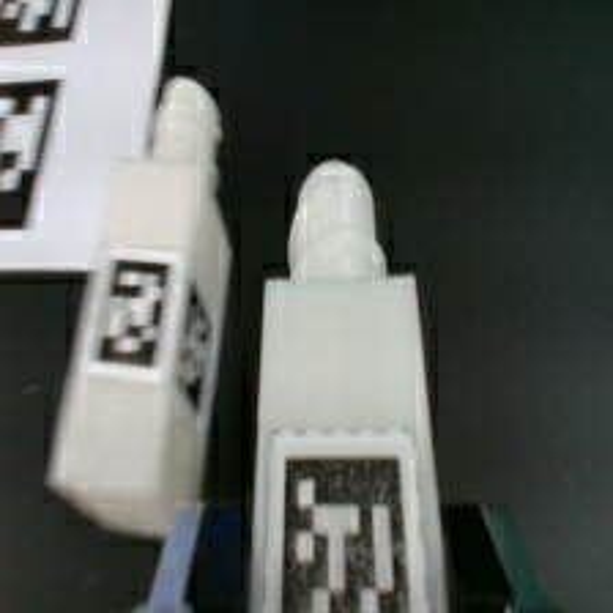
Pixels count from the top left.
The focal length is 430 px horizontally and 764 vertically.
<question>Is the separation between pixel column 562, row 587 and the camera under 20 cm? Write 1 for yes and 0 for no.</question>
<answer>1</answer>
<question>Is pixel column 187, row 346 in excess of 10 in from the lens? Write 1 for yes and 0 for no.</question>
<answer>0</answer>
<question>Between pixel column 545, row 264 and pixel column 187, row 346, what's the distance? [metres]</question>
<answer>0.115 m</answer>
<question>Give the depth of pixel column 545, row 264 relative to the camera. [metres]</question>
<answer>0.143 m</answer>
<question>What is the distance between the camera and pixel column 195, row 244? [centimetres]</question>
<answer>12.4 cm</answer>
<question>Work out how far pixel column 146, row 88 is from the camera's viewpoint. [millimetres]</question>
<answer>180 mm</answer>
